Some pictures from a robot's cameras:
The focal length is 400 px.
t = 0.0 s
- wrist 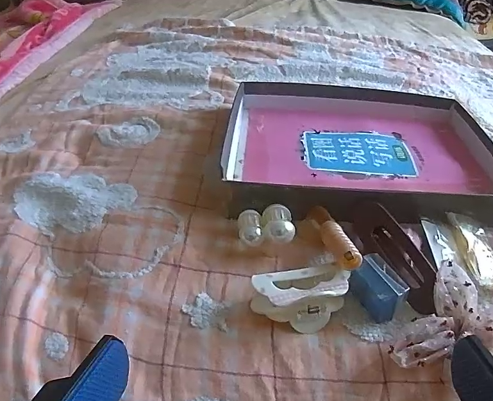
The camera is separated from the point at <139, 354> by 0.25 meters.
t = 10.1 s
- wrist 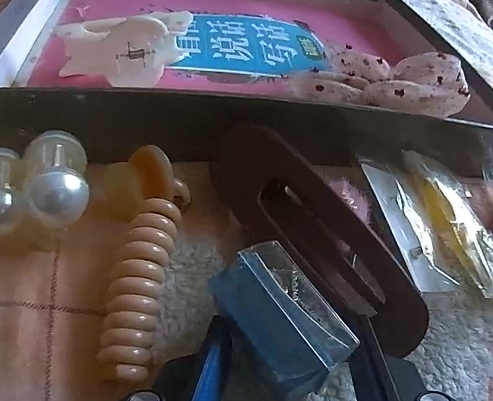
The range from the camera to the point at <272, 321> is 0.11 meters.
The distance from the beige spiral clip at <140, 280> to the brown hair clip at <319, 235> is 0.06 meters.
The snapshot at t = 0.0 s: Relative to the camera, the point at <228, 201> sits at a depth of 0.34 meters.
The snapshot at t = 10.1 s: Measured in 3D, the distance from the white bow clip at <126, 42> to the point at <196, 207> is 0.09 meters.
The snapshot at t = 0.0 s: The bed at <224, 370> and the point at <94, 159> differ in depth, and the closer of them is the bed at <224, 370>.
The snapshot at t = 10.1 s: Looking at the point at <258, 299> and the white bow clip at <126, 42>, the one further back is the white bow clip at <126, 42>.
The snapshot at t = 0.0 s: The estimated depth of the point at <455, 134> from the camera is 0.48 meters.
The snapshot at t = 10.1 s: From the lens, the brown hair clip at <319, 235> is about 0.13 meters away.
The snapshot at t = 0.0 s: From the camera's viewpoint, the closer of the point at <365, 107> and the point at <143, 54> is the point at <365, 107>.
